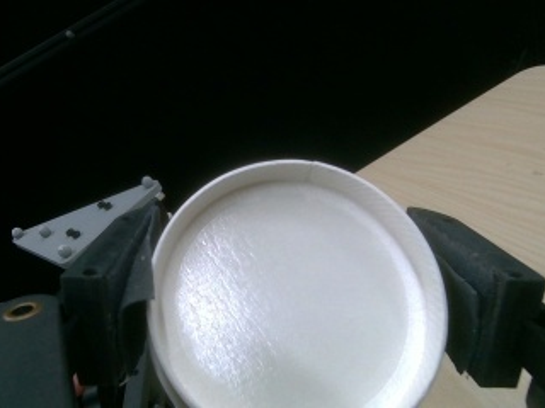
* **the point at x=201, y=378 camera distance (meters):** 0.073
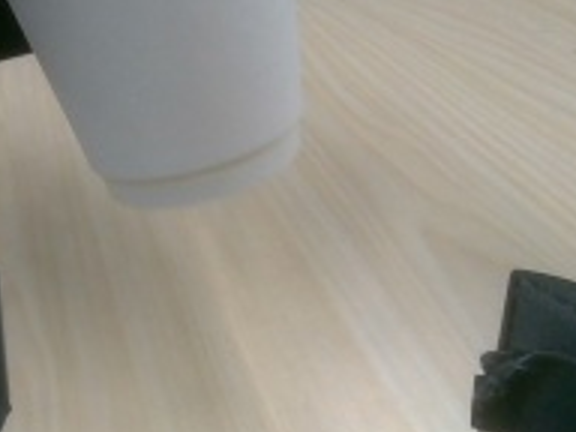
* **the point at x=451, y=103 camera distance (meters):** 0.361
